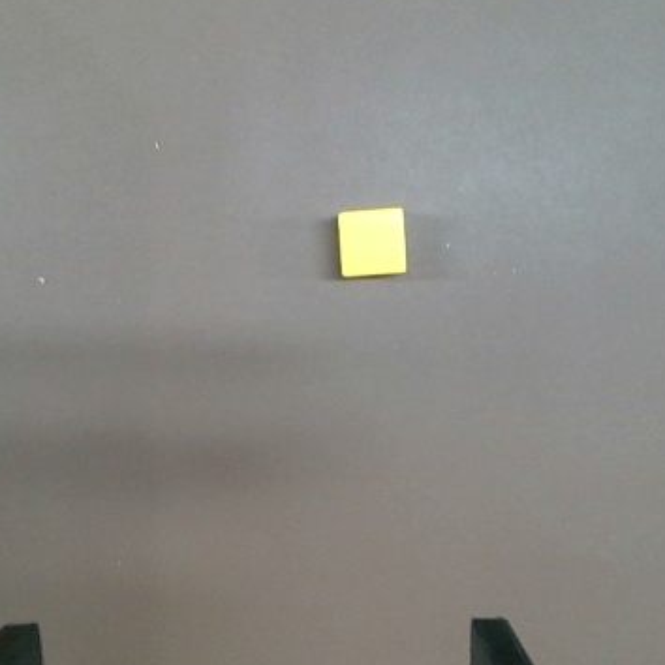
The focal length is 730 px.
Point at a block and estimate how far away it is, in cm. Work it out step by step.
Location: (374, 241)
Edges: (339, 244), (407, 240)
Size in pixels = sqrt((407 - 339)^2 + (244 - 240)^2) = 68 px
Actual size: about 5.2 cm
Depth = focal length * actual size / size in pixels = 730 * 5.2 / 68 = 55.8 cm
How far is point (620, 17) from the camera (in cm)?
56.2
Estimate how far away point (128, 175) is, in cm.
60.7
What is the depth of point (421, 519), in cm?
64.3
